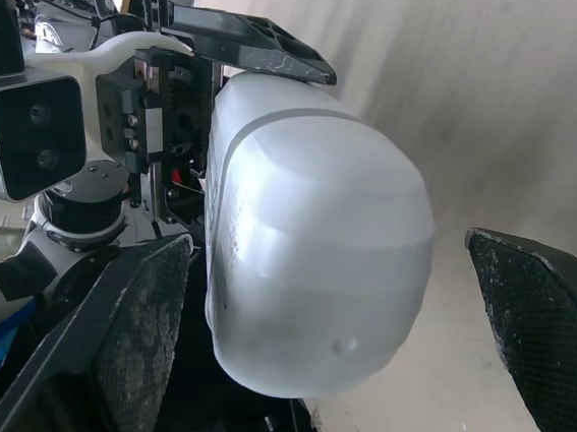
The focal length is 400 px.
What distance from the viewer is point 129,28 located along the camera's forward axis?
204mm

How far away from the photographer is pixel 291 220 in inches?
2.92

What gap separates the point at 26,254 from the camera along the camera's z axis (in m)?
0.319

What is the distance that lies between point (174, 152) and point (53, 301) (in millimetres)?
207

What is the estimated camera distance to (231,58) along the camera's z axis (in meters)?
0.139

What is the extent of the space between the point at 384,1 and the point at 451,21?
0.059 meters

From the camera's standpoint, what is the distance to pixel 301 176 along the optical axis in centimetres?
7.5

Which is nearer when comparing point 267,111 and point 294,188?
point 294,188

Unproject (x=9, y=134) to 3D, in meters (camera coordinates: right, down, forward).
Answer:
(-0.096, -0.028, 0.137)

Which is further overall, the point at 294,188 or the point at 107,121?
the point at 107,121

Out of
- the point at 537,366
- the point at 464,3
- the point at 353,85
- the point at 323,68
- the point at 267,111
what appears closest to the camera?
the point at 537,366

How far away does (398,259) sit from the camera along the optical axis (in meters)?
0.078

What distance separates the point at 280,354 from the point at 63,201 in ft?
0.927

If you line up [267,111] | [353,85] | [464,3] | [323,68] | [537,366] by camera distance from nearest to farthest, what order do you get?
[537,366], [267,111], [323,68], [464,3], [353,85]

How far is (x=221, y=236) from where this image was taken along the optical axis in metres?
0.090

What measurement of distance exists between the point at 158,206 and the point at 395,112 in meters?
0.126

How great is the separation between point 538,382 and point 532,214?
3.05 inches

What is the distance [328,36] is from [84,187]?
0.210m

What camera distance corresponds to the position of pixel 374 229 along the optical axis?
0.250 feet

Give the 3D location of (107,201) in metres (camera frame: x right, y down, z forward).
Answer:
(-0.145, -0.011, 0.319)

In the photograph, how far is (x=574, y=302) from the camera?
0.063 meters

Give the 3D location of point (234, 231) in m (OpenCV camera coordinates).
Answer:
(-0.011, 0.003, 0.083)

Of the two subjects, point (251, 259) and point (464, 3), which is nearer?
point (251, 259)
